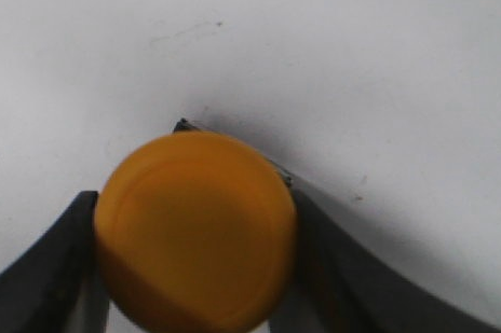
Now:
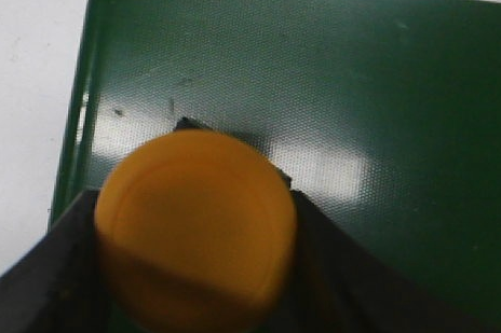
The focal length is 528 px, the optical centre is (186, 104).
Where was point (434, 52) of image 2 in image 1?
out of view
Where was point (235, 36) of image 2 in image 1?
out of view
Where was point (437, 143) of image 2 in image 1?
out of view
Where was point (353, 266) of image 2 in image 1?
on the gripper
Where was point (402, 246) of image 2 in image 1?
out of view
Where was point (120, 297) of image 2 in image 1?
on the gripper
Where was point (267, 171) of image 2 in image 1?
on the gripper
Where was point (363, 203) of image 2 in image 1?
out of view
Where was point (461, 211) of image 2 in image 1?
out of view
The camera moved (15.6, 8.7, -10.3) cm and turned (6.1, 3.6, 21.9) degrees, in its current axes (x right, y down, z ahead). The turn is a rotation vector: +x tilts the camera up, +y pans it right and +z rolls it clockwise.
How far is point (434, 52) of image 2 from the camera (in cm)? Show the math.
In image 1: out of view, so can't triangulate
Depth ~ 18.6 cm
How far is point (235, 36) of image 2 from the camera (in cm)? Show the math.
In image 1: out of view, so can't triangulate
Depth ~ 19.2 cm
